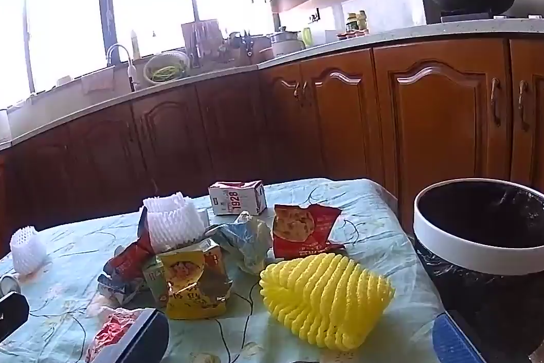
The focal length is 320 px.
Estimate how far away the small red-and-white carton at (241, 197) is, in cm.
53.5
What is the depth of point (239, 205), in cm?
50.2
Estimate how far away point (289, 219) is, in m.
0.356
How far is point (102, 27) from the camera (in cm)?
164.5
